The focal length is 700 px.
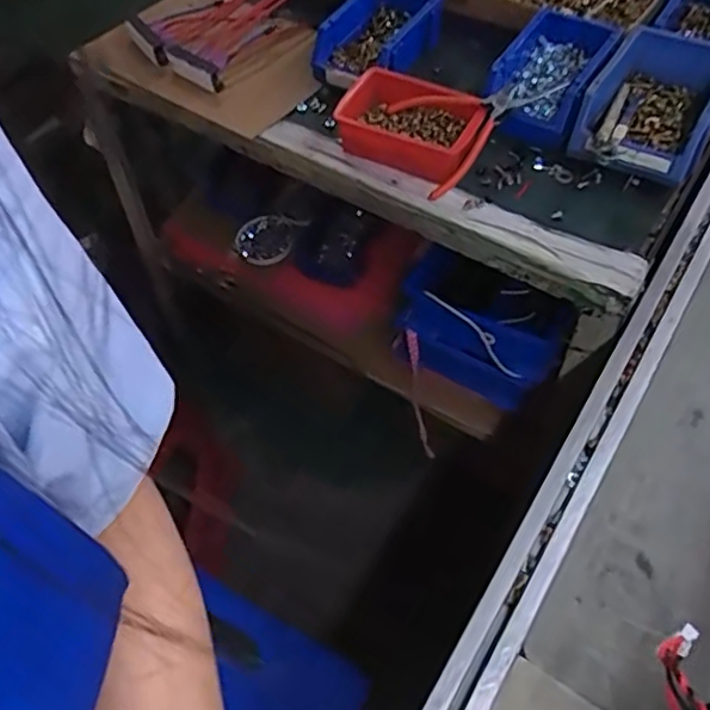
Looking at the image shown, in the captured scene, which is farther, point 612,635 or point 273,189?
point 273,189

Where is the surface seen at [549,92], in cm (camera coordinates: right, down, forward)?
(21.7, -29.4, 77.3)

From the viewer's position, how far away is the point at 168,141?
1153mm

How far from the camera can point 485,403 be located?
989mm

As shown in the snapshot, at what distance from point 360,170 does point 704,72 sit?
38.5cm

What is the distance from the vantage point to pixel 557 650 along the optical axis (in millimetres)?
538

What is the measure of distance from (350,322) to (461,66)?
41.9 centimetres

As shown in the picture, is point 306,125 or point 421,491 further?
point 421,491

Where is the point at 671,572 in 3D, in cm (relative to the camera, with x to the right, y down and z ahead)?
(24.5, 16.7, 57.1)

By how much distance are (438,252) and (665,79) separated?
375mm

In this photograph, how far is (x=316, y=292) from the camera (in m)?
1.15

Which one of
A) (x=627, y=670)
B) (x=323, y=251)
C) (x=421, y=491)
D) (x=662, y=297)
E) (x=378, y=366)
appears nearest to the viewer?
(x=627, y=670)

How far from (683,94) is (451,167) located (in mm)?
291

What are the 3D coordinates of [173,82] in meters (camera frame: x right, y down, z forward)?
(-0.231, -0.346, 0.865)

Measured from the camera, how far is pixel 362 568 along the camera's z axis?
137.2 cm

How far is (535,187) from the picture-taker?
0.76 m

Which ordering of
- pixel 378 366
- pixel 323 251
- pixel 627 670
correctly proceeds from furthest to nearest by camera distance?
pixel 323 251 > pixel 378 366 > pixel 627 670

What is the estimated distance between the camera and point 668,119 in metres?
0.76

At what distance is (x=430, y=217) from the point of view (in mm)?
739

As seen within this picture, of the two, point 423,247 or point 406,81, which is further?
point 423,247

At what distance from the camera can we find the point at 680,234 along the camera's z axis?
73.3 centimetres

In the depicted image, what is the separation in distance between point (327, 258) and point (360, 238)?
6.7cm

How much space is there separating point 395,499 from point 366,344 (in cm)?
40.5
